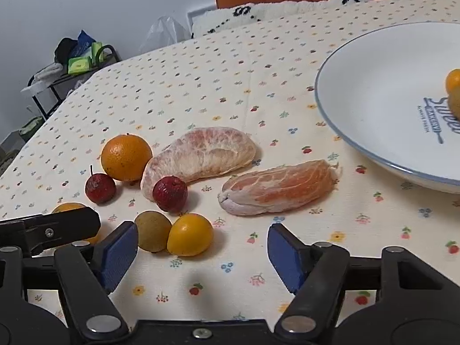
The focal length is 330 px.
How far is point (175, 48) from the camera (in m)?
0.529
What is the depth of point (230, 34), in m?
0.494
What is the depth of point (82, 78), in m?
1.846
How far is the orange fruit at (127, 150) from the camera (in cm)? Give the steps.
Real size: about 3.9 cm
Opposite edges: (113, 178), (136, 135)
Apparent size = sqrt((136 - 113)^2 + (178 - 135)^2) = 49 px
Depth = focal length * real size / apparent size = 330 * 3.9 / 49 = 26.3 cm
